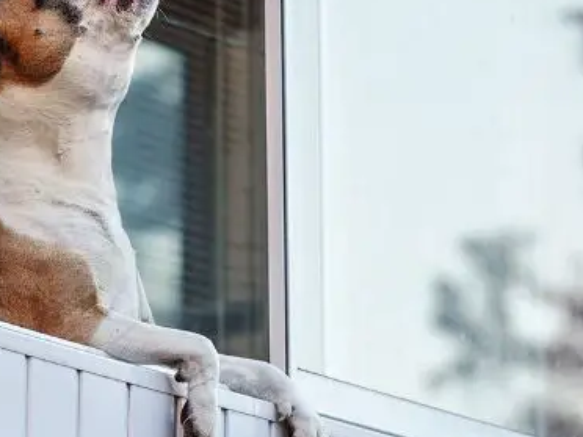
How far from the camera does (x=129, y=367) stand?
143 inches

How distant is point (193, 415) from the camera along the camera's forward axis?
3.70 m

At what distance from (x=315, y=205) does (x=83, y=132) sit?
0.46m

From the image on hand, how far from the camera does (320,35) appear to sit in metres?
4.39

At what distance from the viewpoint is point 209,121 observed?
7209mm

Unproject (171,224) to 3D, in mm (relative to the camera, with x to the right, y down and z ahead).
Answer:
(-374, 19, 7085)

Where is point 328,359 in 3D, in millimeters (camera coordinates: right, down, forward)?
(69, 266, 4284)

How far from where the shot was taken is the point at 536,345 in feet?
16.5

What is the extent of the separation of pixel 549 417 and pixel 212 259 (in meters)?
2.13

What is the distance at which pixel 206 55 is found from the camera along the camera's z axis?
273 inches

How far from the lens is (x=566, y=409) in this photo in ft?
16.4

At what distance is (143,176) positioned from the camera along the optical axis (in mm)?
7087

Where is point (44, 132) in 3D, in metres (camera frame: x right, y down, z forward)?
(-0.45, -0.16, 4.16)

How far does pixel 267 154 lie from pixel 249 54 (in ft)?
7.78

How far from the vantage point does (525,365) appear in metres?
4.95
